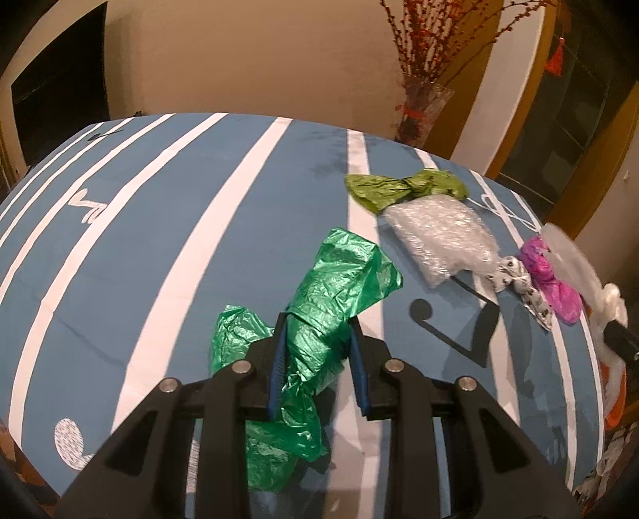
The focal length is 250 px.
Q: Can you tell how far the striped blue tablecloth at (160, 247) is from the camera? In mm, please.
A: About 171 mm
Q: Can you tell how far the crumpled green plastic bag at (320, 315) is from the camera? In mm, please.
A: About 101 mm
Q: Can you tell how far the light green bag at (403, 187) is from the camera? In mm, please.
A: About 262 mm
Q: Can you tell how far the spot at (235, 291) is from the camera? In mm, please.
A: About 160 mm
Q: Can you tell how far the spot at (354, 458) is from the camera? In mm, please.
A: About 103 mm
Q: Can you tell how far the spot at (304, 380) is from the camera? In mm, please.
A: About 91 mm
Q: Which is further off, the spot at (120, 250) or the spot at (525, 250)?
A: The spot at (525, 250)
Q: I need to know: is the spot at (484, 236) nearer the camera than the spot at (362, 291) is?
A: No
